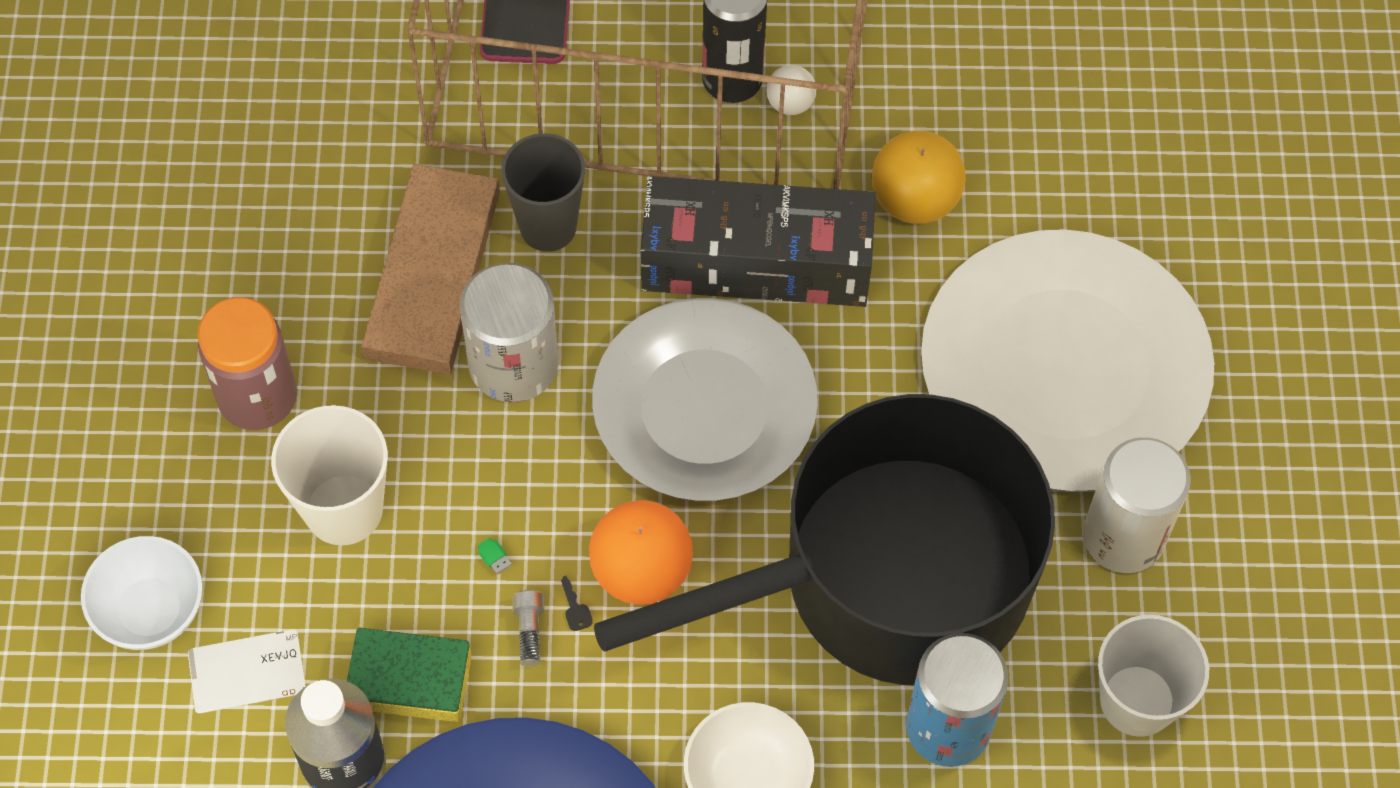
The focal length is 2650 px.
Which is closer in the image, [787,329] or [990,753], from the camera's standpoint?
[990,753]

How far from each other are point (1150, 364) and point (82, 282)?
0.89 m

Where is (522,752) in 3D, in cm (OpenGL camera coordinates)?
(-13.6, -27.4, -202.4)

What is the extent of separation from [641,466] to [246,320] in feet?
1.09

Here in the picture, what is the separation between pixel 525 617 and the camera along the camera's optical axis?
2.06 metres

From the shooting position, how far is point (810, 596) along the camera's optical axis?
201.7cm

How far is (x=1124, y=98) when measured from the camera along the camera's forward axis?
230.1 centimetres

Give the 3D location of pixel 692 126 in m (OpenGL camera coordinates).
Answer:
(-0.006, 0.231, -2.285)

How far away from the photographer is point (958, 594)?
82.38 inches

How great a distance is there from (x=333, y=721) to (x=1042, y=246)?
729 millimetres

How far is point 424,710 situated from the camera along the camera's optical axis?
202.9 centimetres

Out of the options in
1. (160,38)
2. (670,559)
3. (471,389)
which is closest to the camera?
(670,559)

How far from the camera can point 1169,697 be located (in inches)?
80.97

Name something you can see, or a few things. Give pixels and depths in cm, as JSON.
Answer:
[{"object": "card", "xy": [246, 671], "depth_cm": 206.2}, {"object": "can", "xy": [509, 332], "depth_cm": 207.2}]

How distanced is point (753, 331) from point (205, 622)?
0.50 metres

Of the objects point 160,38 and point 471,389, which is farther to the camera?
point 160,38

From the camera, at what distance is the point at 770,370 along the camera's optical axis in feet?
7.13

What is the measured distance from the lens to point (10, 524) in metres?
2.12
